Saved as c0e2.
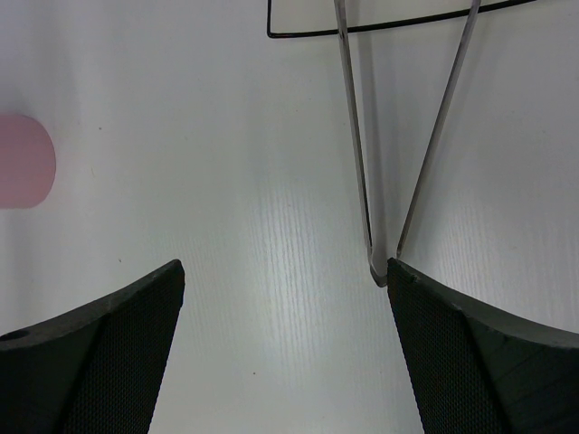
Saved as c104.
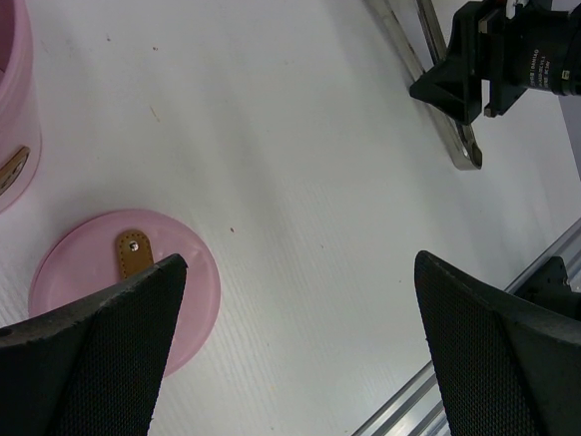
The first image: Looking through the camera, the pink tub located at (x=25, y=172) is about 36.8 centimetres away.
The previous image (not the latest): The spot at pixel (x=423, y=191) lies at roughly 26.3 centimetres from the camera.
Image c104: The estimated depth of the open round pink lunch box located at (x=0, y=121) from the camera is 10.7 centimetres.
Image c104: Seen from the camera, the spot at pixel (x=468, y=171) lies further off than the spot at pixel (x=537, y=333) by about 37.1 centimetres.
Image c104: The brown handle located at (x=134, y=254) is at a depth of 23.2 centimetres.
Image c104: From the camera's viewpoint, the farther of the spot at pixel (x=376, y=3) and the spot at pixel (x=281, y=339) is the spot at pixel (x=376, y=3).
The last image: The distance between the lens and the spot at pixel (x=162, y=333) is 12.6 centimetres.
